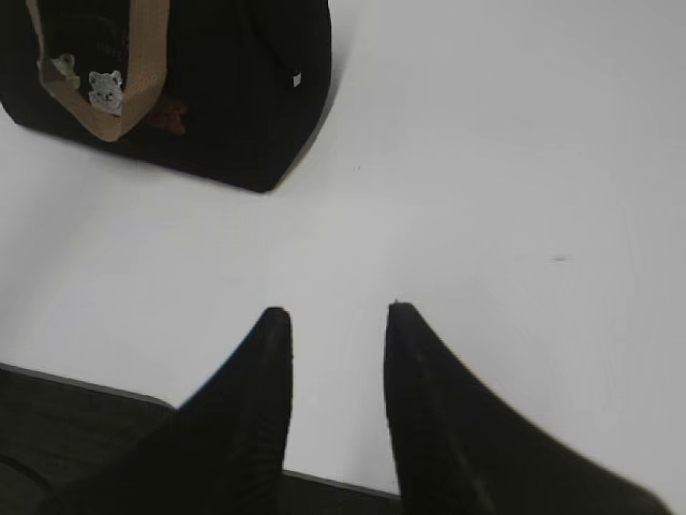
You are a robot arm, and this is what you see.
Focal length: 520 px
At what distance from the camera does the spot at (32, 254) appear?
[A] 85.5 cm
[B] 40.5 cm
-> B
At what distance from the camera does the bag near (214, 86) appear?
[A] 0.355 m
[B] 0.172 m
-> A
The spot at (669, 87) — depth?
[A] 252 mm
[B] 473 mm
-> B
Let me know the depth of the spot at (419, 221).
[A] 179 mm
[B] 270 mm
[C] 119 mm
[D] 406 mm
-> D
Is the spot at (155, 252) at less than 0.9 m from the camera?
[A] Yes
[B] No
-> A
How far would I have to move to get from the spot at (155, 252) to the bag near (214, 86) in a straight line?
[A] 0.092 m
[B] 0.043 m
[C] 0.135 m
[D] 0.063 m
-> C
